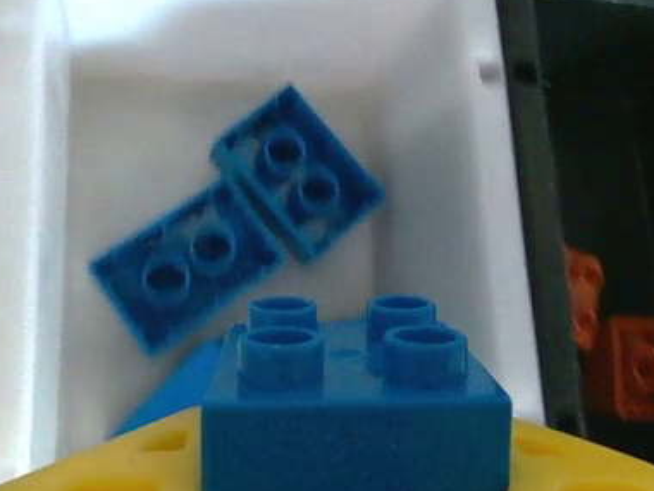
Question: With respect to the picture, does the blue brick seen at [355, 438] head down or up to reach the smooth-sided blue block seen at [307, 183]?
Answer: Up

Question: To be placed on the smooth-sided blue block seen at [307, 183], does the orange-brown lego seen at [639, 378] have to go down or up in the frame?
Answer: Up

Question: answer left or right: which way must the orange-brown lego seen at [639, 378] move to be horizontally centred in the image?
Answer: Left

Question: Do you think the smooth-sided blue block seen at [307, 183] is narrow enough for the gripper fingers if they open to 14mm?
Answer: No

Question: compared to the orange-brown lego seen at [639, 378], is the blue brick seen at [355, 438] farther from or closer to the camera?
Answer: Closer

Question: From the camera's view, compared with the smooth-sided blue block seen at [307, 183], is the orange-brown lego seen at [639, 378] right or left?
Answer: Right

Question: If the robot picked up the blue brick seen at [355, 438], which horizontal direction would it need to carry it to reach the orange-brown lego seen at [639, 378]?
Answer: Right

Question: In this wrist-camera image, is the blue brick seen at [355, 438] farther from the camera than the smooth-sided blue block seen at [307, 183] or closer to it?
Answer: Closer

